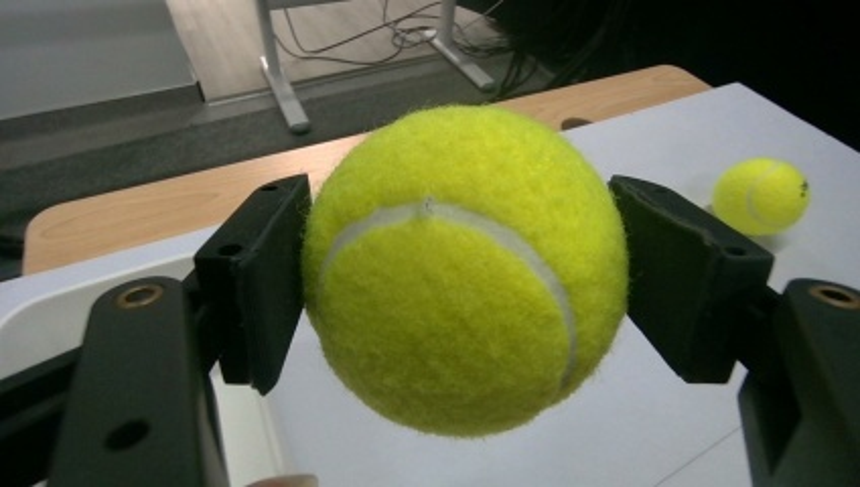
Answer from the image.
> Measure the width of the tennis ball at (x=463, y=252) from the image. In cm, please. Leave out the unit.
6.7
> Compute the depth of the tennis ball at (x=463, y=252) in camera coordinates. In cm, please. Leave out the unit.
7.4
